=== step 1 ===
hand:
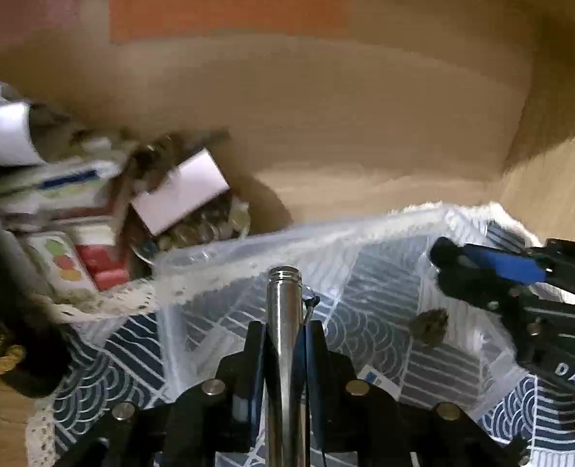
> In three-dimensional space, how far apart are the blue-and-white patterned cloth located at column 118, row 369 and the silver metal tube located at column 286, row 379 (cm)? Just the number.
14.8
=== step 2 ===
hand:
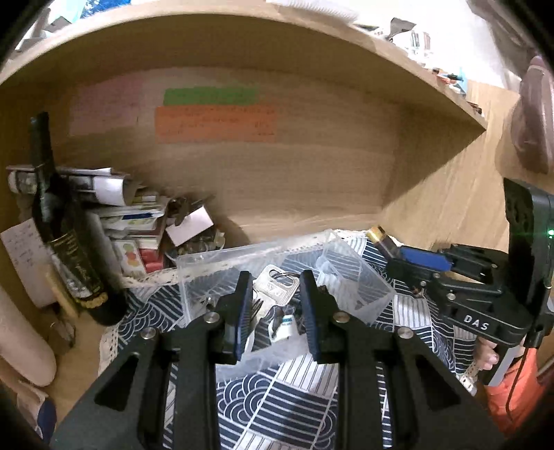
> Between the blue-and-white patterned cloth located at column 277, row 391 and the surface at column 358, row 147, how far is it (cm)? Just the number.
45.1
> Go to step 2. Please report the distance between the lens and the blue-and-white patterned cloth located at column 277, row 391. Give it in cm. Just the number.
18.7
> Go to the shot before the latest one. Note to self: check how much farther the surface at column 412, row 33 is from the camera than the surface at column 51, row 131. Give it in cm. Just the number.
6.1
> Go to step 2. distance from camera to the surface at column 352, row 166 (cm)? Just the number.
42.9
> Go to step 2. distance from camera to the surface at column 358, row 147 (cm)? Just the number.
40.7
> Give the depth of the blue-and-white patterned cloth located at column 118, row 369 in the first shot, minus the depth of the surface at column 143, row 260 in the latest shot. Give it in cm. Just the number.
-9.8
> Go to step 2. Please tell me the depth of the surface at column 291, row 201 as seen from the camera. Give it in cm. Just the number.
42.9
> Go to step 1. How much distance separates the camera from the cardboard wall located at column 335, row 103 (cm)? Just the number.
27.4
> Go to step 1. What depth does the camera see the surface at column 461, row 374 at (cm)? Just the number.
19.2
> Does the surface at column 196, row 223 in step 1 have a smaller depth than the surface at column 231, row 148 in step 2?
Yes
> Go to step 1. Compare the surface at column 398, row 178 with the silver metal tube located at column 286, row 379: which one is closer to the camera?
silver metal tube located at column 286, row 379
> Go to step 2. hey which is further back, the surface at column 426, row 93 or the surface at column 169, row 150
surface at column 169, row 150
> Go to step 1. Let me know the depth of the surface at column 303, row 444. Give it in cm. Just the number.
8.2
